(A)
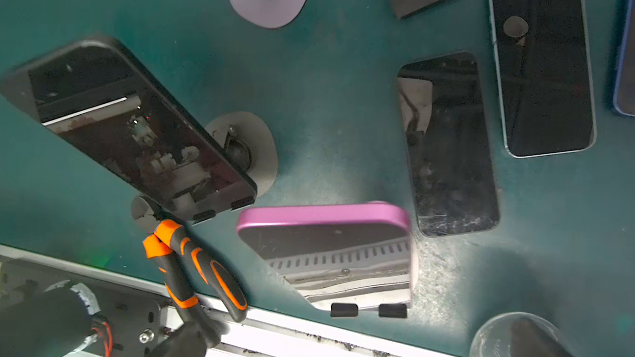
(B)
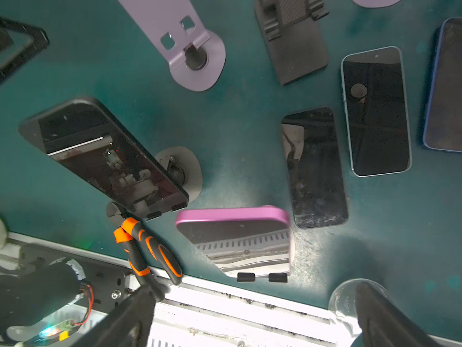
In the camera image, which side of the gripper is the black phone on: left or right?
left

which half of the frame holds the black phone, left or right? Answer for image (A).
left

